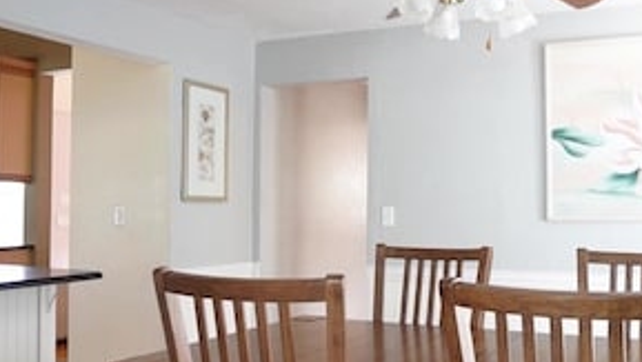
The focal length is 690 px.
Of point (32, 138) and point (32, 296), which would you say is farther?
point (32, 138)

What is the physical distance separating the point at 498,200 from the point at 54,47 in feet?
11.2

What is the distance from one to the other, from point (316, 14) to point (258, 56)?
745 mm

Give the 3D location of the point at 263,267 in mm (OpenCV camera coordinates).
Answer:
(-345, 555, 4469)

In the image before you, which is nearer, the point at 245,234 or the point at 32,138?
the point at 245,234

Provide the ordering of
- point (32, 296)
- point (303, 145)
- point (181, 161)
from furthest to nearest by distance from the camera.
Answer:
point (303, 145) > point (181, 161) > point (32, 296)

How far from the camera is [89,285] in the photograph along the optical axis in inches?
167

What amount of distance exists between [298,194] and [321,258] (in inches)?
19.6

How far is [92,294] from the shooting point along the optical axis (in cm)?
423

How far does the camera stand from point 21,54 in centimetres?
536

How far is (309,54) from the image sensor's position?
4.36 meters

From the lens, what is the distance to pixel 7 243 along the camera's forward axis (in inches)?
221

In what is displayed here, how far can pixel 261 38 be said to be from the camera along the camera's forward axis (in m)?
4.51

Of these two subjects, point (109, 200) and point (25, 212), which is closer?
point (109, 200)

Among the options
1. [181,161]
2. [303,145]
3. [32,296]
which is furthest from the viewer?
[303,145]

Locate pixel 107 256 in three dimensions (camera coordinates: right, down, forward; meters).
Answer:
(-1.20, 0.44, 4.19)

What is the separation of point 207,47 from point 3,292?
182cm

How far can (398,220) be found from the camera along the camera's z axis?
403 cm

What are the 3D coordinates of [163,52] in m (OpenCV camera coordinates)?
(-0.83, -0.70, 3.93)

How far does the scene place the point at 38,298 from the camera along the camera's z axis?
3229mm

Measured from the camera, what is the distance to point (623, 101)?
3.38 metres

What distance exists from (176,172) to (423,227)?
1418 mm

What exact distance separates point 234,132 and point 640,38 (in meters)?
2.44
